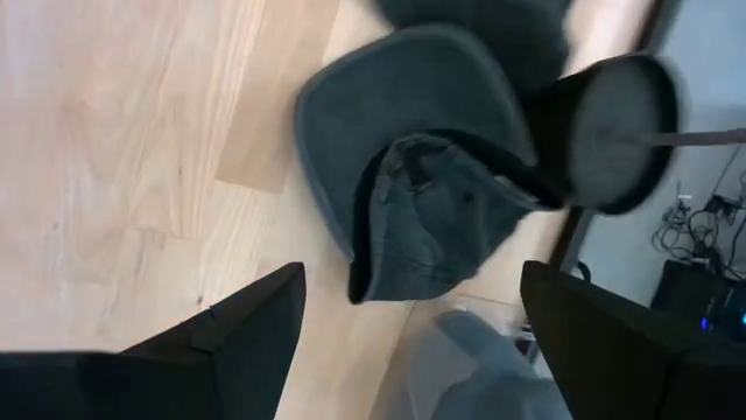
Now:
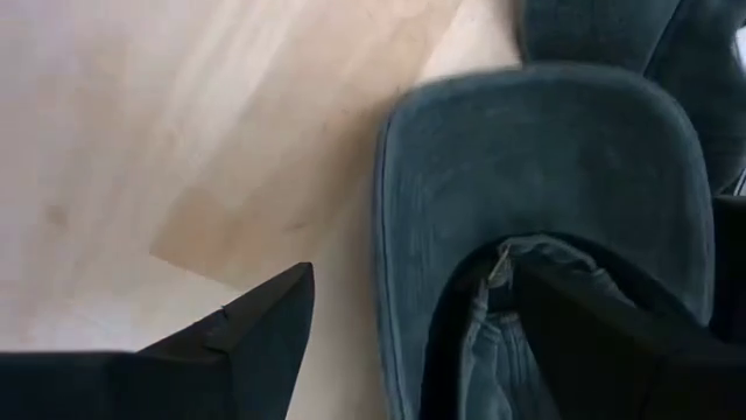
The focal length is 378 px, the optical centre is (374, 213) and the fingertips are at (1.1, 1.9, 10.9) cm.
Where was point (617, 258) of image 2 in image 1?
[466, 135]
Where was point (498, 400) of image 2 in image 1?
[418, 231]
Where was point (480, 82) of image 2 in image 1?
[357, 55]
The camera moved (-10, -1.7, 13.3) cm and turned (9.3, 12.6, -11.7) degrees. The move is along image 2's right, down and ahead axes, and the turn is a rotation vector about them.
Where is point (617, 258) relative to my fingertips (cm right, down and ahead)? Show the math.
Match in image 1: (466, 135)
Lens distortion: small
Without the rotation = (466, 135) rotated by (-9.3, -12.6, 11.7) degrees = (388, 210)
Disparity in x = 388 - 617 = -229 px
Pixels from centre = 388 - 374 = 14 px
Depth = (focal length * move right - pixels from centre * move ahead) / disparity = (378 * (-10) - 14 * 13.3) / (-229) = (-3780 - 186.2) / (-229) = -3966.2 / (-229) = 17.3 cm
Right of the camera = (x - centre x) * depth / focal length = (617 - 374) * 17.3 / 378 = 11.1 cm
Down from the camera = (y - centre y) * depth / focal length = (258 - 213) * 17.3 / 378 = 2.1 cm
From the fingertips = (right, down, depth) - fingertips = (11.1, 2.1, 17.3) - (1.1, 1.9, 10.9) = (10.0, 0.2, 6.4) cm
Would the fingertips close on that exact spot? no
